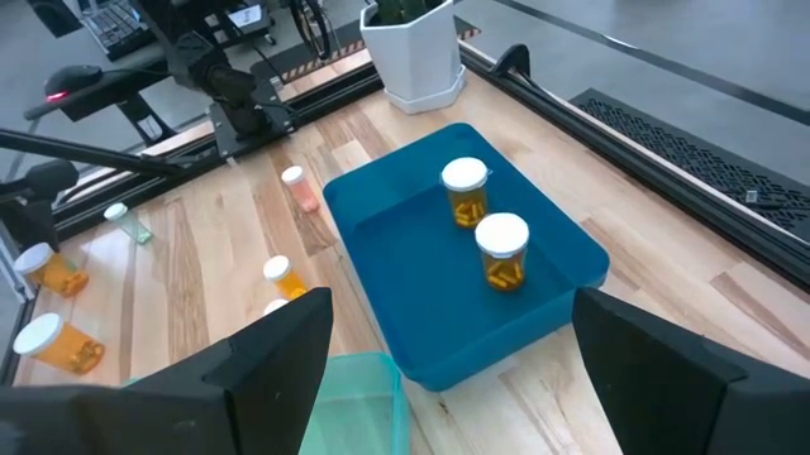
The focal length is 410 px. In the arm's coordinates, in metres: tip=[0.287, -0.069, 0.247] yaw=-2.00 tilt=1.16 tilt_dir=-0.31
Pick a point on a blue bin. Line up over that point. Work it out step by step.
Blue bin: pixel (457, 324)
Going straight down, the gripper lands: below the image
Offset right in the image ≈ -0.032 m
Offset up in the image ≈ 0.151 m
Image right, in the arm's axes = (cos(yaw), sin(yaw)) = (cos(-2.00), sin(-2.00)) = (-0.416, -0.909)
Image up, in the arm's axes = (-sin(yaw), cos(yaw)) = (0.909, -0.416)
Move = offset right · image right + offset up · image up = -0.032 · (-0.416, -0.909) + 0.151 · (0.909, -0.416) = (0.151, -0.034) m
Target = tip + move = (0.287, -0.069) + (0.151, -0.034) = (0.438, -0.103) m
Distance to move = √(0.151² + (-0.034)²) = 0.155 m
Lined up before moving (within 0.02 m)? 0.155 ≥ 0.02, so no
